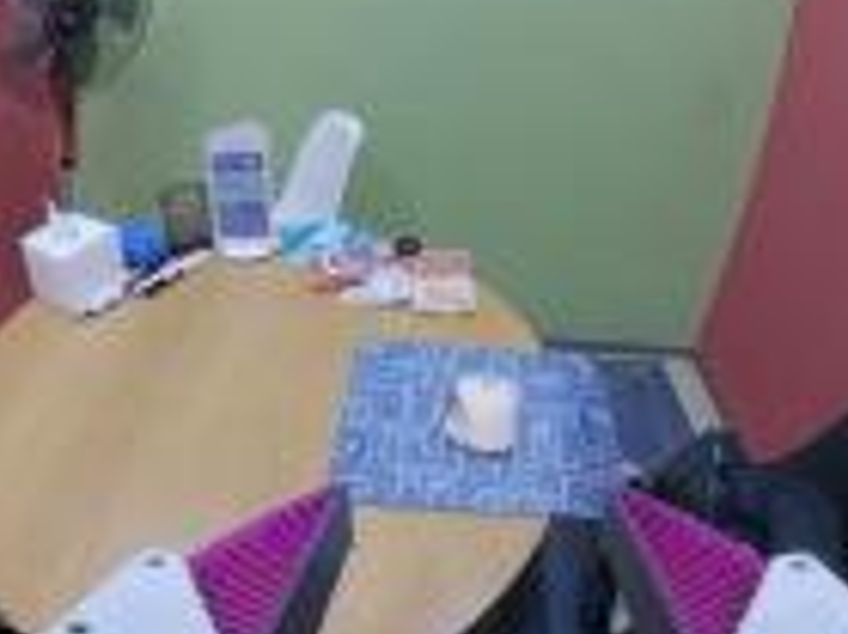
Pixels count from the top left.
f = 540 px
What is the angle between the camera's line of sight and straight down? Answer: 56 deg
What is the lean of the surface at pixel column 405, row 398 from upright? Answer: 89 deg
